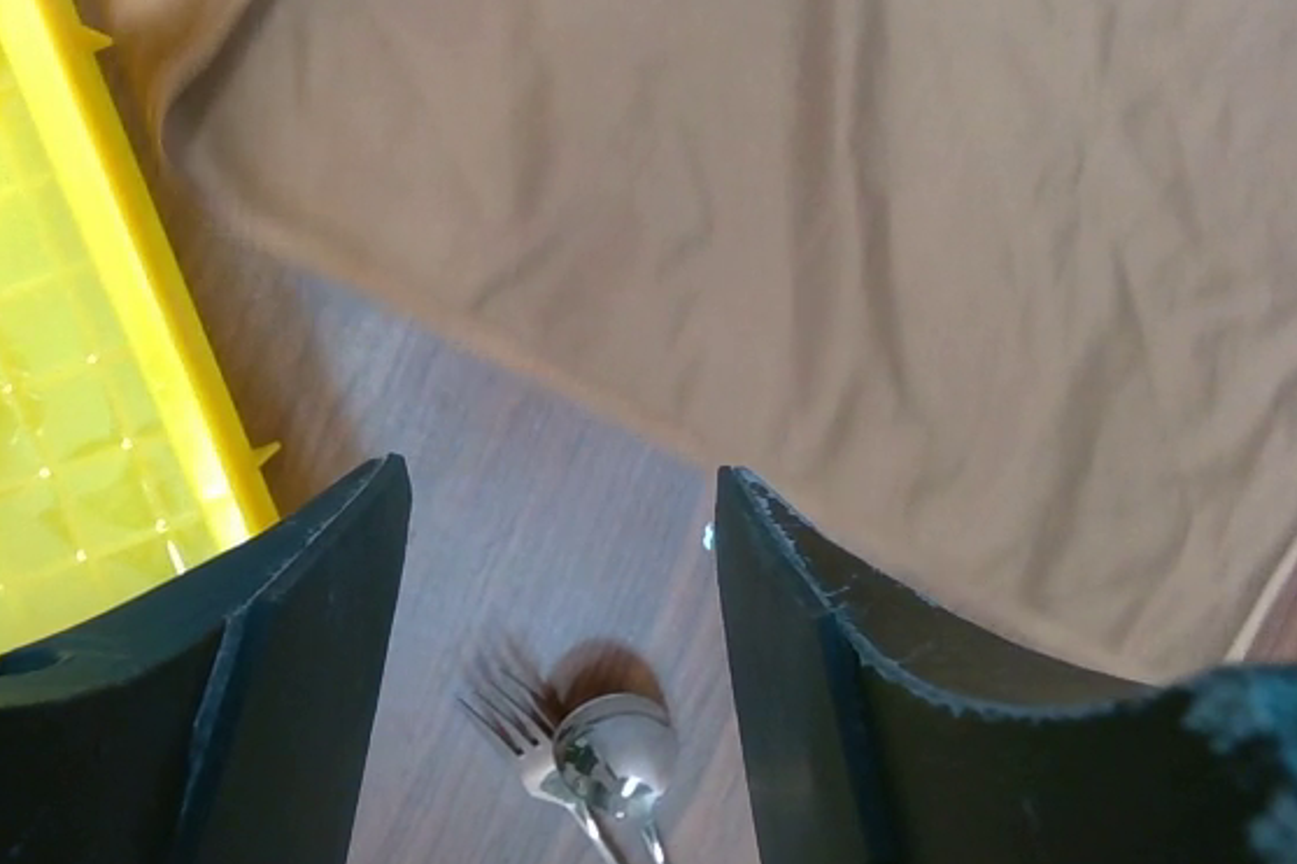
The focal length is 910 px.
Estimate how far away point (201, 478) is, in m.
0.218
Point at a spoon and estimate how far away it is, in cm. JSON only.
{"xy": [618, 744], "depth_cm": 27.5}
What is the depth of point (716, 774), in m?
0.308
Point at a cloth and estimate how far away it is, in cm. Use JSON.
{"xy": [865, 122], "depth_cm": 29.1}
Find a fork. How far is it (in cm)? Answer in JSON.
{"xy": [518, 723], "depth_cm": 29.8}
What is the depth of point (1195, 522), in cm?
31.9
